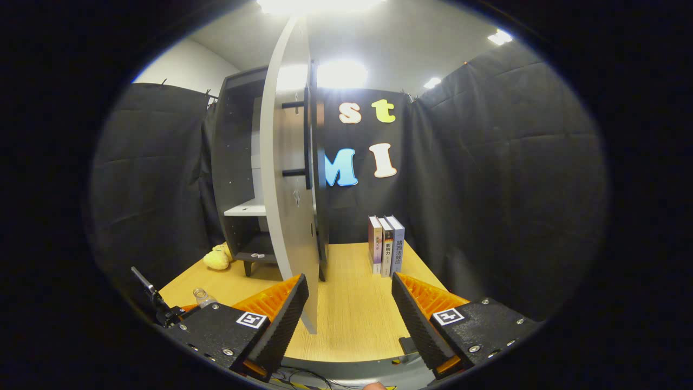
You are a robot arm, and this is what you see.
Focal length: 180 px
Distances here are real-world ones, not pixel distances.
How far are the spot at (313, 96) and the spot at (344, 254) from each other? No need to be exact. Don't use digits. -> Eighty-one centimetres
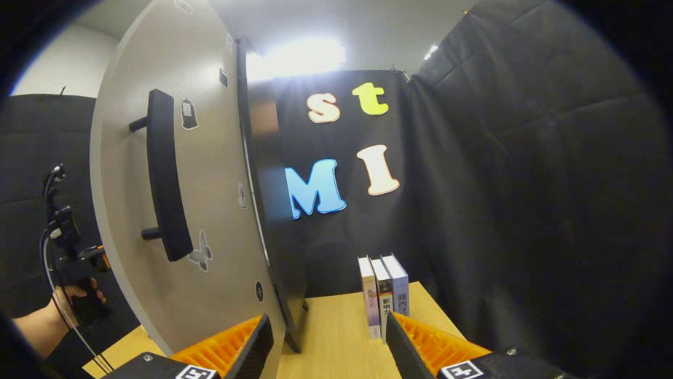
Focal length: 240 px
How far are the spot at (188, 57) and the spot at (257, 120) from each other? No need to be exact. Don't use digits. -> Twenty-nine centimetres
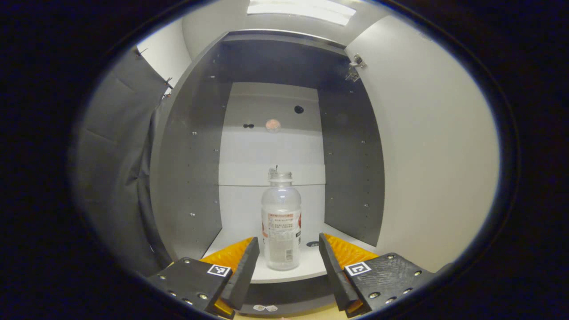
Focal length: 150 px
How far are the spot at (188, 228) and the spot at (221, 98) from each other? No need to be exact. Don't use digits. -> Forty centimetres
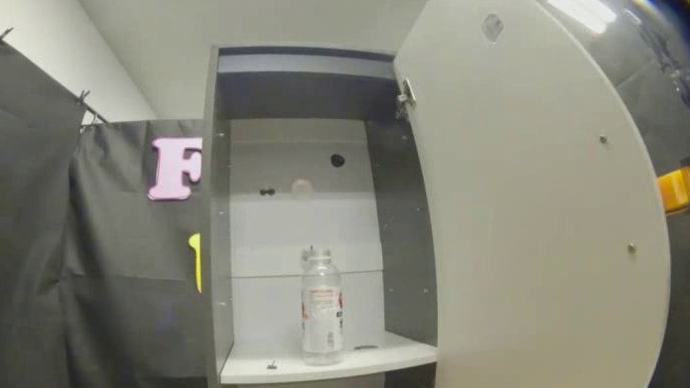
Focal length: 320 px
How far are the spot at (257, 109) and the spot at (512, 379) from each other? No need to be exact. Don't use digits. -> Seventy-six centimetres
